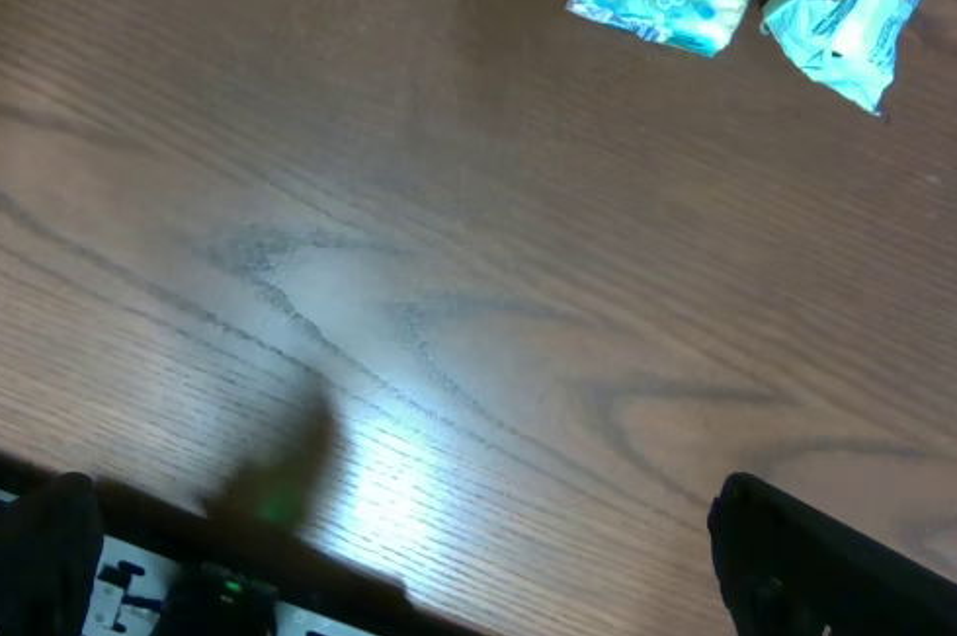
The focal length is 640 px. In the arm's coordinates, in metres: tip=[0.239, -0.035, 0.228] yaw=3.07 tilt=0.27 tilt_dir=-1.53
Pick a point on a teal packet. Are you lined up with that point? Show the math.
Teal packet: at (838, 10)
Spot straight below the gripper: (409, 265)
Offset right in the picture ≈ 0.175 m
Offset up in the picture ≈ 0.117 m
Picture right, in the arm's axes = (cos(yaw), sin(yaw)) = (cos(3.07), sin(3.07)) = (-0.997, 0.072)
Picture up, in the arm's axes = (-sin(yaw), cos(yaw)) = (-0.072, -0.997)
Move = offset right * picture right + offset up * picture up = 0.175 * (-0.997, 0.072) + 0.117 * (-0.072, -0.997) = (-0.183, -0.104) m
Target = tip + move = (0.239, -0.035) + (-0.183, -0.104) = (0.056, -0.139) m
Length of the move = sqrt((-0.183)^2 + (-0.104)^2) = 0.210 m
Lined up (within 0.02 m)? 0.210 >= 0.02, so no
